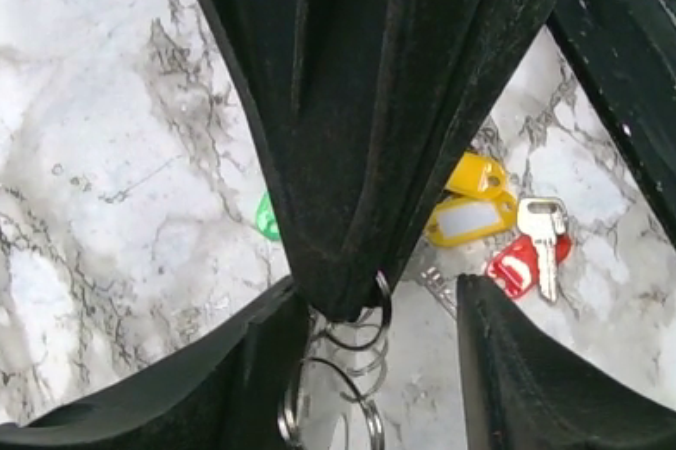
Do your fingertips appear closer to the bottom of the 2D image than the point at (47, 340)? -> no
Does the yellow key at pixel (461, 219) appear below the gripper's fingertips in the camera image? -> no
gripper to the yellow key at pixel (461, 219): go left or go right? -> right
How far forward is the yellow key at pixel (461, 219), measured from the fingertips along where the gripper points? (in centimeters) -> 12.4 cm
